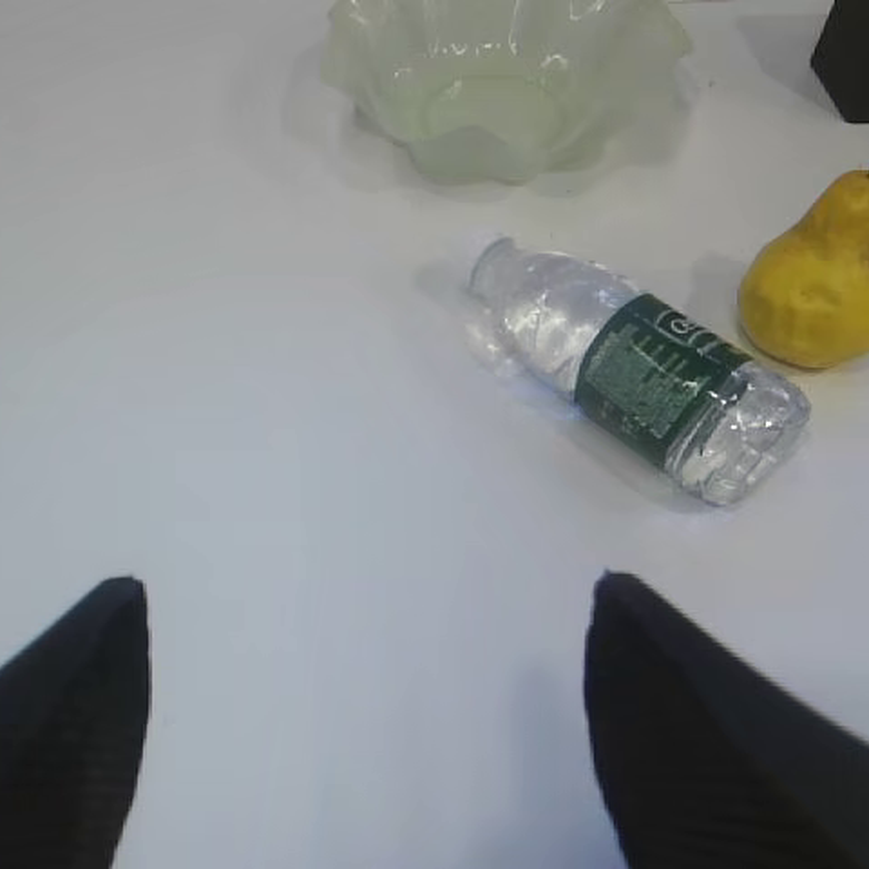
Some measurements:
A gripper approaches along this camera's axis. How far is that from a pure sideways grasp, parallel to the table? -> 54°
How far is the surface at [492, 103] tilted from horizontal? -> 1°
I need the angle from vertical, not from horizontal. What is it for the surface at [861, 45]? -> 2°
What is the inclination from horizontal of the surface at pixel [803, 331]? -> 85°
